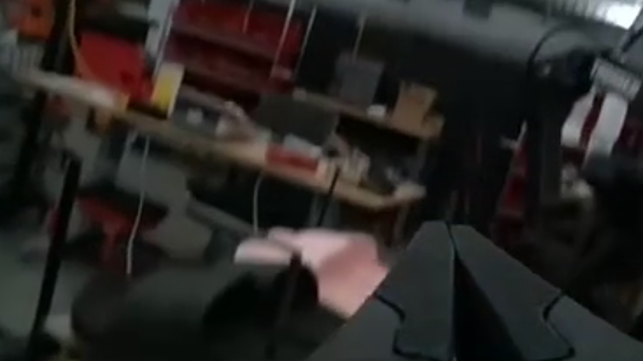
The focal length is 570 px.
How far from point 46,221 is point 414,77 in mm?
3081

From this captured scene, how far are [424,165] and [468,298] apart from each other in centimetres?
481.3

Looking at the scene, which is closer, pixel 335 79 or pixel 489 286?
pixel 489 286

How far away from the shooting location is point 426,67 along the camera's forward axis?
4.912 meters

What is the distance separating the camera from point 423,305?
2.82 inches

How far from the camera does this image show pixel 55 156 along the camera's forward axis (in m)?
3.475

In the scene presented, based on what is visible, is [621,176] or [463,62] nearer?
[621,176]

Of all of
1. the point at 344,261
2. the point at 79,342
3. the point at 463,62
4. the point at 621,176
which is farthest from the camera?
the point at 463,62

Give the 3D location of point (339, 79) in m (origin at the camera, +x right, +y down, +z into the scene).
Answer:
(0.175, -0.913, 5.140)

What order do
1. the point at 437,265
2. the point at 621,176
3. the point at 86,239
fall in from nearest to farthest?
the point at 437,265 → the point at 621,176 → the point at 86,239

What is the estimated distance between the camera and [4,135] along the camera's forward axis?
296.4 centimetres

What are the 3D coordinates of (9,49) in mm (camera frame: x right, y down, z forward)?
(-1434, -610, 2809)

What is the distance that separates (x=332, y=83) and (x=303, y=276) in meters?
4.693

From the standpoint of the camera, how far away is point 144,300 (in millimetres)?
435

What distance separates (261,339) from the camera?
466mm

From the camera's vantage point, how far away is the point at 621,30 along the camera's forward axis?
14.469 ft

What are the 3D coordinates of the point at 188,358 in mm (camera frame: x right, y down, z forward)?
(-89, 122, 408)

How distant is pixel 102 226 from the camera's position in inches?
112.81

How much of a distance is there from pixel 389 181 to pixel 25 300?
1.512m

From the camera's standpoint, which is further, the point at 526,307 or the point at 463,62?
the point at 463,62

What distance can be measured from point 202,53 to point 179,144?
10.390 ft

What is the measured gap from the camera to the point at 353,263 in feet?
2.248

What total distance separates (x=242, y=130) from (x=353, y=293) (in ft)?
6.841
